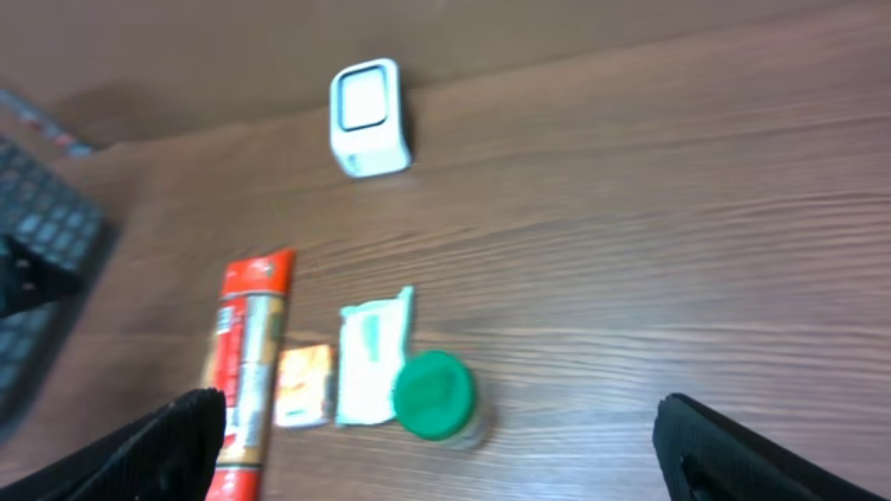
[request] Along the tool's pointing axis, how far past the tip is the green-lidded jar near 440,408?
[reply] 18.4 centimeters.
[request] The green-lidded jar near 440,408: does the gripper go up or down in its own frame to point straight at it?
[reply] Down.
